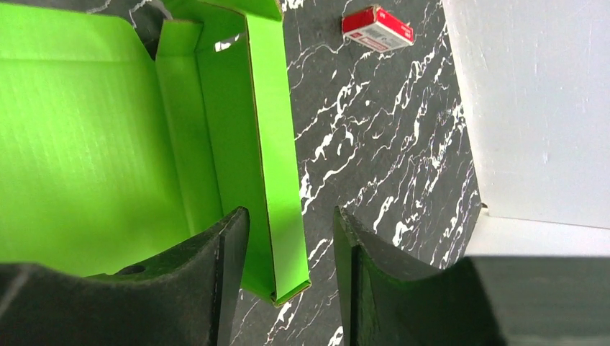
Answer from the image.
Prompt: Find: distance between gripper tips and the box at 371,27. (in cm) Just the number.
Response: 20.5

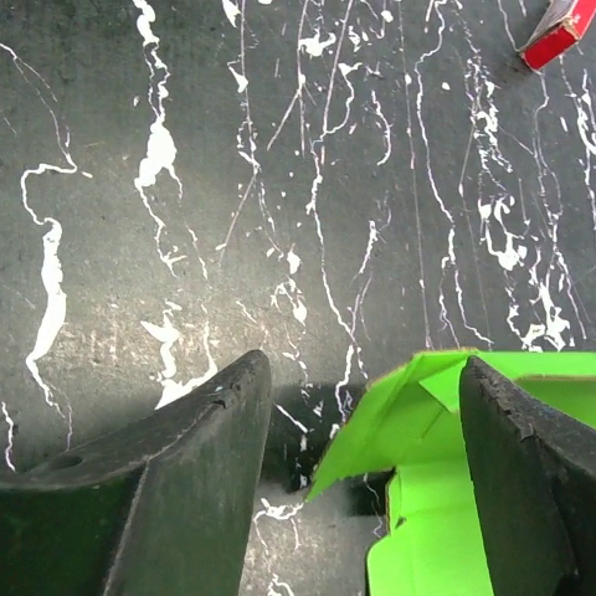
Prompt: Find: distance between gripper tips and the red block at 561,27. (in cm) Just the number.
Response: 27.2

